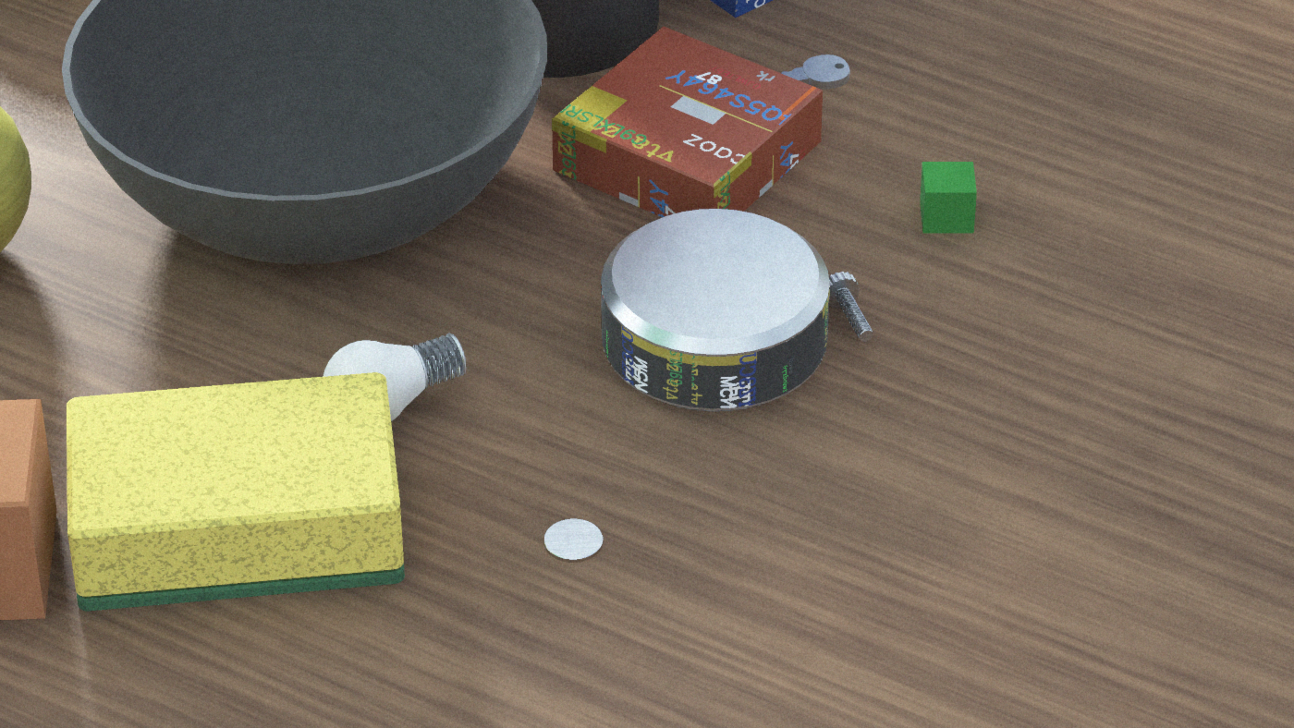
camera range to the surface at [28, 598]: 126 centimetres
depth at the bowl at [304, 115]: 148 centimetres
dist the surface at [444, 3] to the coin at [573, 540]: 28 centimetres
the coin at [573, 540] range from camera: 129 centimetres
